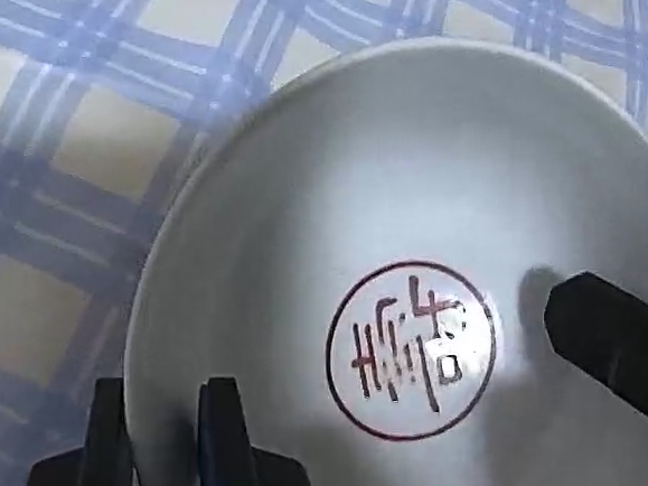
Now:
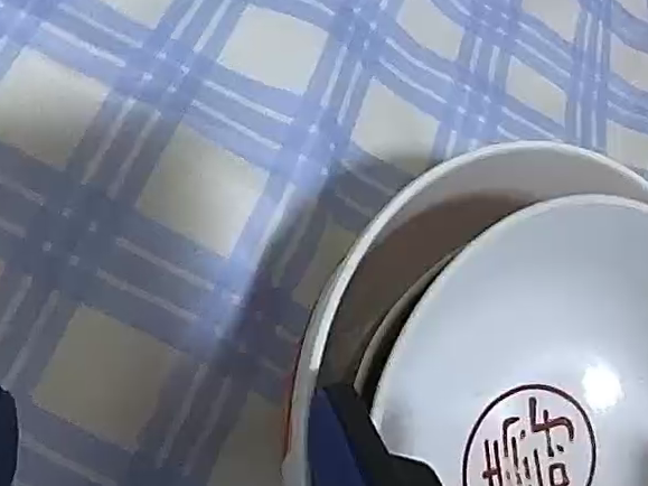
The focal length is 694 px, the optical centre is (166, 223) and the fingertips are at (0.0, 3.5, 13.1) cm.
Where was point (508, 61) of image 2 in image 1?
[447, 2]
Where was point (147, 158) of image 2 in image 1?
[61, 117]
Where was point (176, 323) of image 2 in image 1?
[87, 267]
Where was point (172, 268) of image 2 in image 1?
[85, 216]
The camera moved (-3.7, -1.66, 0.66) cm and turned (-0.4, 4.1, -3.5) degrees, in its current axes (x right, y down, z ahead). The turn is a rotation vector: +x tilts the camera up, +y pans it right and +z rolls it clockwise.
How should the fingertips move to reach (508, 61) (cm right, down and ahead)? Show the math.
Match in image 1: (447, 2)
Lens distortion: too large to triangulate
Depth ≈ 23.8 cm
Right of the camera ≈ 13.2 cm
Down from the camera ≈ -6.2 cm
Offset = (right, down, depth) - fingertips = (13.2, -6.2, 23.8) - (0.0, 3.5, 13.1) = (13.2, -9.7, 10.7) cm
Between the fingers? no
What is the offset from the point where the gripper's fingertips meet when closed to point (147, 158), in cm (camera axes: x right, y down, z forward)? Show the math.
Match in image 1: (61, 117)
Lens distortion: small
Corrected for the turn = (61, 117) rotated by (0.4, -4.1, 3.5) degrees = (16, 103)
Parallax in x = 16 - 147 = -131 px
Pixels from centre = 16 - 166 = -150 px
Depth = (focal length * move right - pixels from centre * move ahead) / parallax = (694 * (-3.7) - (-150) * 0.66) / (-131) = (-2567.8 - (-99)) / (-131) = -2468.8 / (-131) = 18.8 cm
Right of the camera = (x - centre x) * depth / focal length = (147 - 166) * 18.8 / 694 = -0.5 cm
Down from the camera = (y - centre y) * depth / focal length = (158 - 223) * 18.8 / 694 = -1.8 cm
Offset = (right, down, depth) - fingertips = (-0.5, -1.8, 18.8) - (0.0, 3.5, 13.1) = (-0.5, -5.3, 5.7) cm
Between the fingers? no
